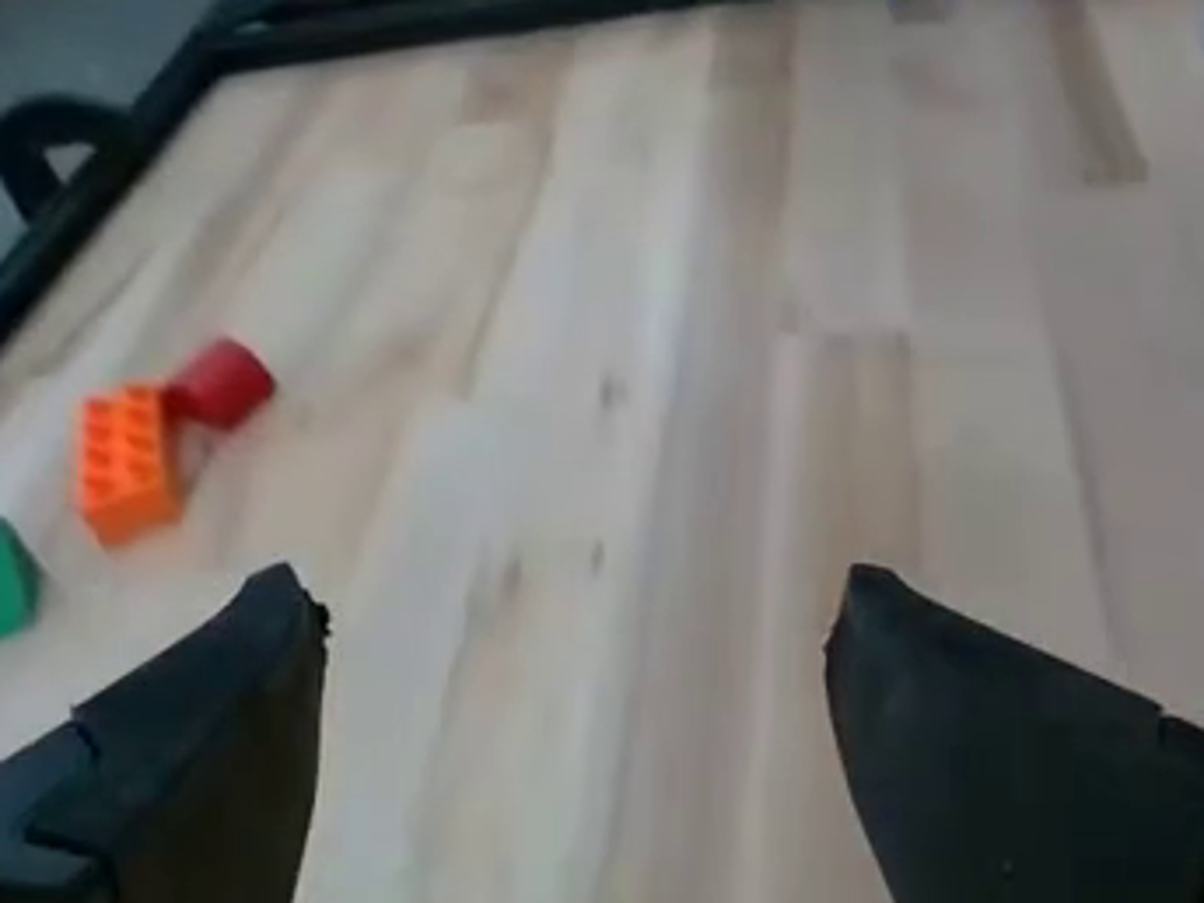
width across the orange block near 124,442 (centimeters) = 3.6
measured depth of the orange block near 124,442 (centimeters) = 42.0
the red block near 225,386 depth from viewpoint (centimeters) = 44.4
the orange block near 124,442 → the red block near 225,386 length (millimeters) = 46
